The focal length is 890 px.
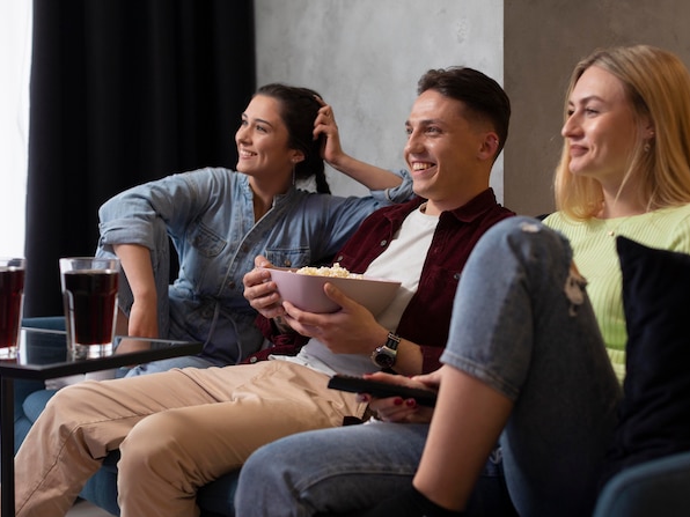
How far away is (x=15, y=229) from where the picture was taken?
3.06 m

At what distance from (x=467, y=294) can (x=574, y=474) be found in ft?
0.96

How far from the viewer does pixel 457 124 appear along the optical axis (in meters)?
2.03

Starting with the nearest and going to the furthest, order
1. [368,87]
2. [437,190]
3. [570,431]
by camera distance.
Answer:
[570,431]
[437,190]
[368,87]

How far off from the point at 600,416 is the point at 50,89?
7.89 feet

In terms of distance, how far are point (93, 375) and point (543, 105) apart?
1554mm

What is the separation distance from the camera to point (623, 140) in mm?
1671

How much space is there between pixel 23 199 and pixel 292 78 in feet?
3.44

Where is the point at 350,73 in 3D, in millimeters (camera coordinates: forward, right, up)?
(2994, 18, 626)

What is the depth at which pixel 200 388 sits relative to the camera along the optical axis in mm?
2009

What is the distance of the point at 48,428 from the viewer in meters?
1.84

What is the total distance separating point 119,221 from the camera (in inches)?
92.4

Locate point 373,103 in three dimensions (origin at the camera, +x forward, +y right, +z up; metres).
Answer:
(2.91, 0.09, 0.51)

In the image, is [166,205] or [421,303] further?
[166,205]

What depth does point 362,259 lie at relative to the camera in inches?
83.6

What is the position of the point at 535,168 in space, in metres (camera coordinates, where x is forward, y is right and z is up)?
(2.60, 0.56, 0.27)

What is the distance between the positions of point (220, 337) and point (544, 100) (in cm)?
116

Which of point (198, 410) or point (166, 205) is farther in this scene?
point (166, 205)

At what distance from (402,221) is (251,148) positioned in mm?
557

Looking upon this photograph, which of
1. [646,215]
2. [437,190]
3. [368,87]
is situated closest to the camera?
[646,215]

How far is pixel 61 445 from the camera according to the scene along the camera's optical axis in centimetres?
181

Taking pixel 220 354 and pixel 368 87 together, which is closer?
pixel 220 354

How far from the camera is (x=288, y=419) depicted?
5.79 feet
